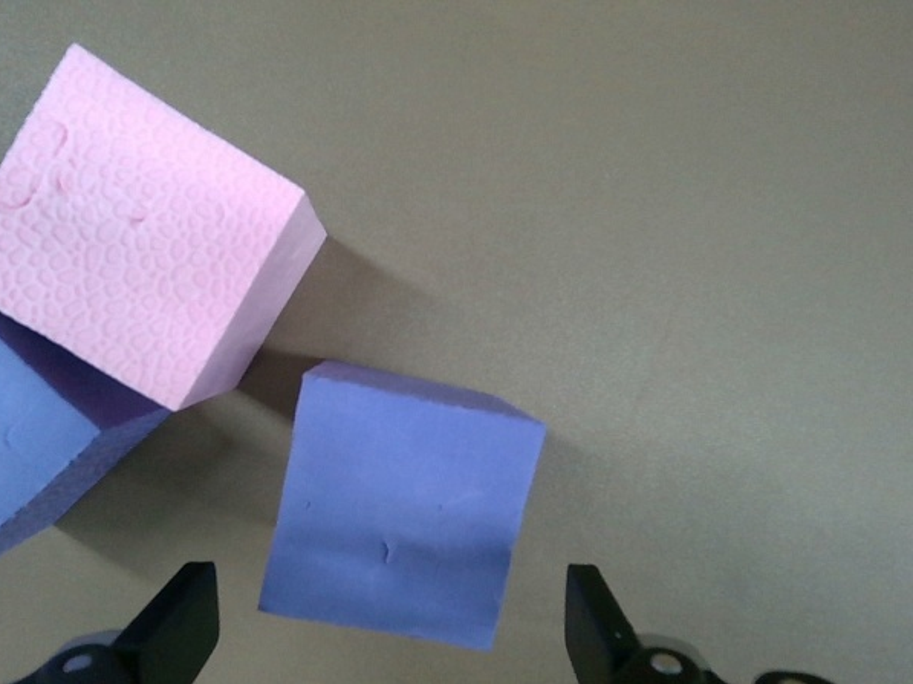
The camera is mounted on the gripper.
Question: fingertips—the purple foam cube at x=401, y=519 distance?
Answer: Approximately 4.4 centimetres

